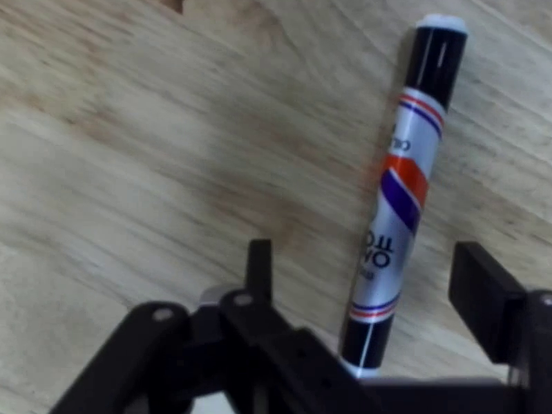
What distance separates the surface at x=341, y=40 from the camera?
about 16.8 centimetres

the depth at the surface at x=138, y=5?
about 16.7 centimetres

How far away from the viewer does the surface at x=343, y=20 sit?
about 16.7 centimetres

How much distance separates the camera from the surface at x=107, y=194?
about 18.0 centimetres

